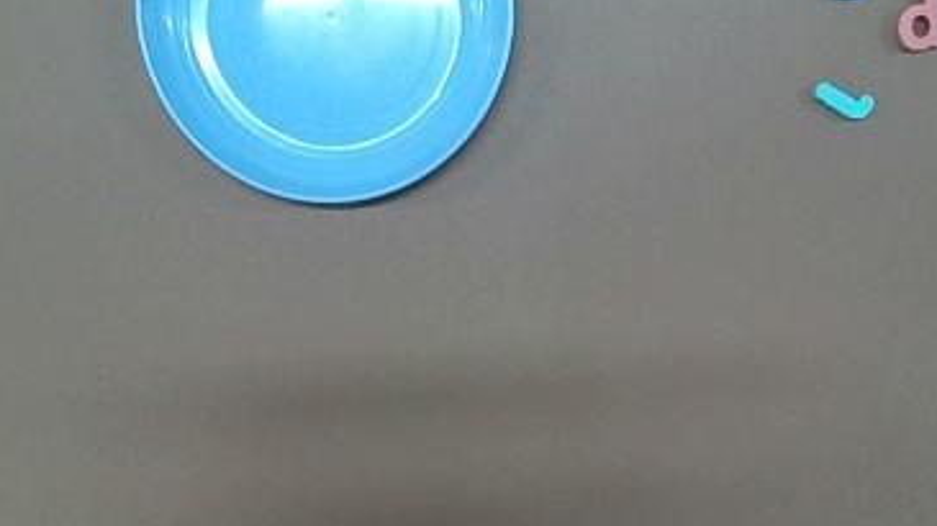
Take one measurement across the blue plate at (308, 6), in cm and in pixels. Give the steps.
Actual size ≈ 19.6 cm
Opposite edges: (139, 6), (512, 6)
Size in pixels = 512 - 139 = 373 px
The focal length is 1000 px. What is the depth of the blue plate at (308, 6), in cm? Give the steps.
Distance from the camera = focal length * actual size / size in pixels = 1000 * 19.6 / 373 = 52.5 cm
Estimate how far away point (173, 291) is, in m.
0.572
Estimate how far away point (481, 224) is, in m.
0.566
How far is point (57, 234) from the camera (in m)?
0.565
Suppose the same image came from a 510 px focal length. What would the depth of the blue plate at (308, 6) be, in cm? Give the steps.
Distance from the camera = focal length * actual size / size in pixels = 510 * 19.6 / 373 = 26.8 cm
